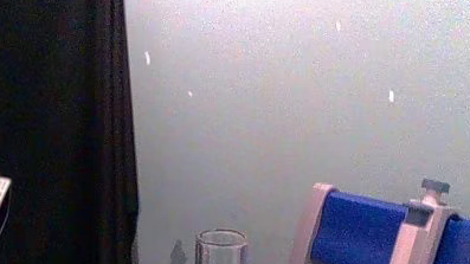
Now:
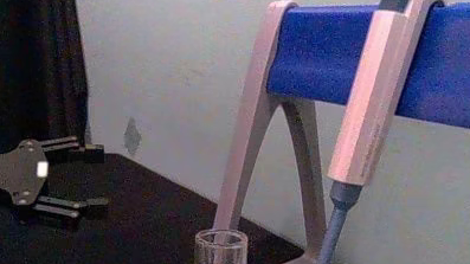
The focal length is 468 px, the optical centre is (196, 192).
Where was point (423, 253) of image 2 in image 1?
out of view
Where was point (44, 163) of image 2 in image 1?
out of view
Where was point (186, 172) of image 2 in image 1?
out of view
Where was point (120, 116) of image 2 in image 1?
[168, 238]
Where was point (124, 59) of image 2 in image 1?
[176, 189]
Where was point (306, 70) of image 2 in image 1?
[345, 248]
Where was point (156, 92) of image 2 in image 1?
[204, 223]
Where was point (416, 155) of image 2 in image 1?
out of view
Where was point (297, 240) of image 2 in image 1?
out of view
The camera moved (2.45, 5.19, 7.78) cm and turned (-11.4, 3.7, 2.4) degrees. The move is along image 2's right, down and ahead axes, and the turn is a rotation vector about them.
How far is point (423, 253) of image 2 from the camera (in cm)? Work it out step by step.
In image 1: out of view, so can't triangulate
Depth by eye: about 42.6 cm
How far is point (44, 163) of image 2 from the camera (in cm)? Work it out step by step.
In image 1: out of view, so can't triangulate
Depth by eye: about 40.9 cm
